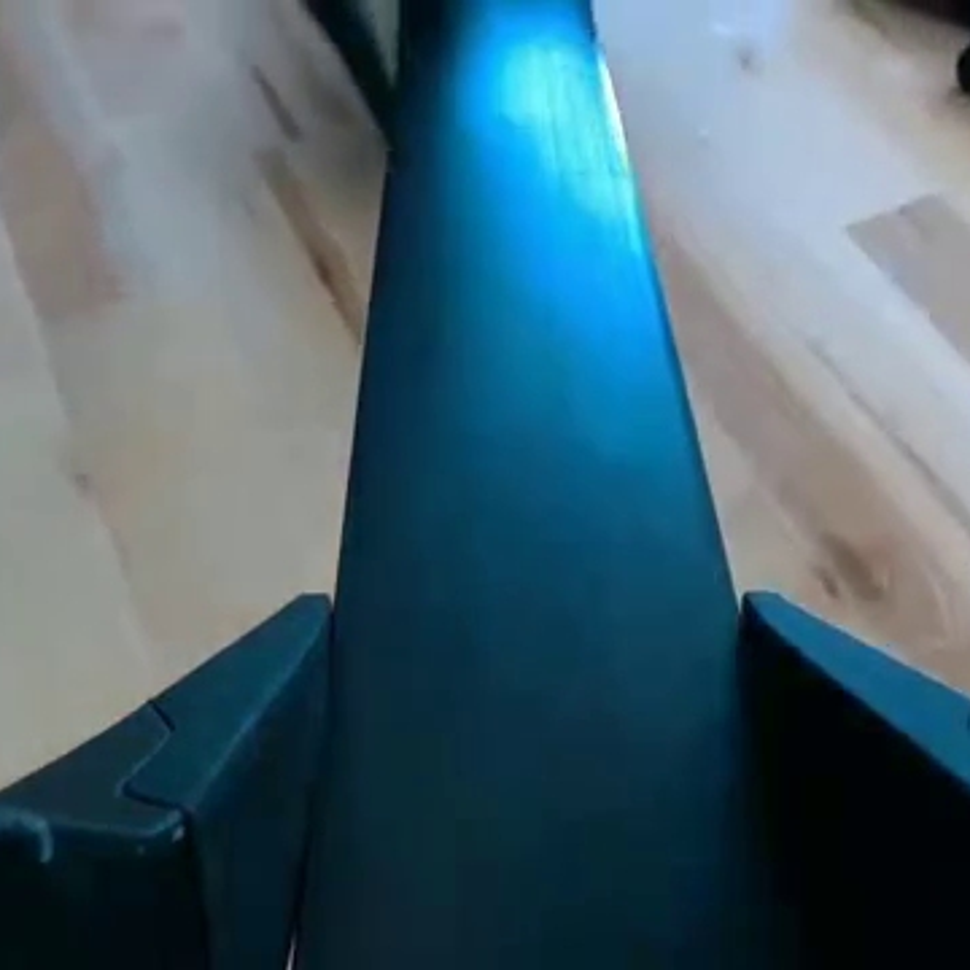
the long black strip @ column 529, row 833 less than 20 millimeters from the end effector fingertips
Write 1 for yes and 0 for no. 0
